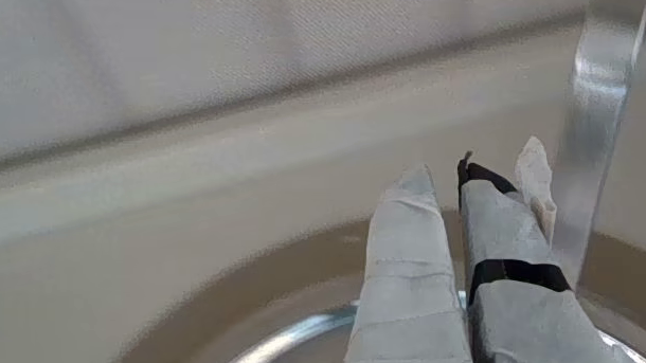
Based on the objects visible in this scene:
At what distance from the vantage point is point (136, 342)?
26.8 cm

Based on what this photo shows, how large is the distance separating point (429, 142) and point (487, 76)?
0.04 m

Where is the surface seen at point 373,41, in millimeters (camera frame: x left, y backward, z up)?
(-23, -303, 61)

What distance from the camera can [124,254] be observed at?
0.960 ft

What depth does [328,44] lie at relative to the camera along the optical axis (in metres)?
0.30

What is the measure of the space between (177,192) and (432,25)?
0.13 metres

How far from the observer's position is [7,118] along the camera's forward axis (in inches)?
11.87

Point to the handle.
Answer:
(600,109)

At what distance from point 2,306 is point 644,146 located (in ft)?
0.90

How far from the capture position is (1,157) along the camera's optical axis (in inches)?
12.31

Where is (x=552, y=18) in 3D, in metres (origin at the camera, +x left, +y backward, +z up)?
(-0.105, -0.306, 0.075)

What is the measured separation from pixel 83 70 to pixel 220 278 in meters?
0.10

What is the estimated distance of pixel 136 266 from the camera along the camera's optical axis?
289 mm

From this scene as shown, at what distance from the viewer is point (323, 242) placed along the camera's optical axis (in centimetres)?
27.8

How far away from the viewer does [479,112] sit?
0.989ft
